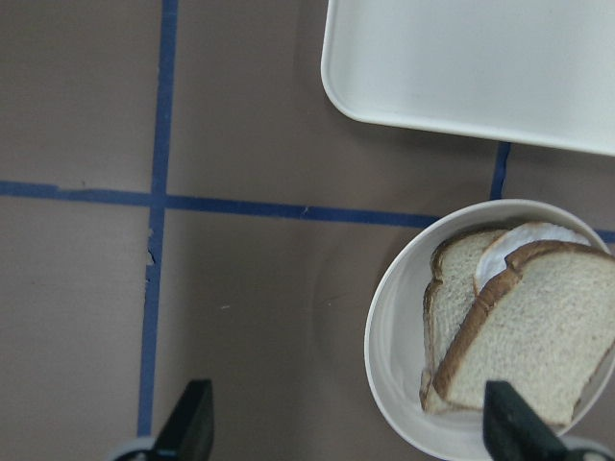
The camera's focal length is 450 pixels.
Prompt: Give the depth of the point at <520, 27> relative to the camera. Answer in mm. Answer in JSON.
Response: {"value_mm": 310}

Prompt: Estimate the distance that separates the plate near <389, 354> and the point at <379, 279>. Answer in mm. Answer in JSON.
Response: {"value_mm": 56}

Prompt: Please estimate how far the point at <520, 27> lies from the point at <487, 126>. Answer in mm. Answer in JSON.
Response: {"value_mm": 71}

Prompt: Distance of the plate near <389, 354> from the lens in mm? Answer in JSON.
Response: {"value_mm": 331}

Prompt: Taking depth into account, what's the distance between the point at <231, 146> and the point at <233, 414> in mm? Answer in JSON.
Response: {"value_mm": 198}

